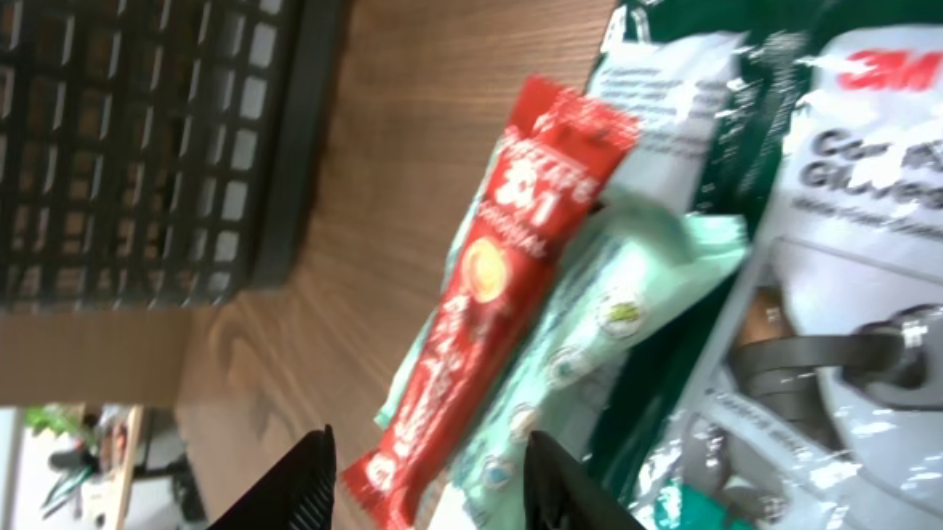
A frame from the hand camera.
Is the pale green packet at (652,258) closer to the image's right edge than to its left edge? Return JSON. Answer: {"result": "yes"}
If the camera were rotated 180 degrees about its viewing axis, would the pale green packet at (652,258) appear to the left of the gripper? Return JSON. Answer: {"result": "yes"}
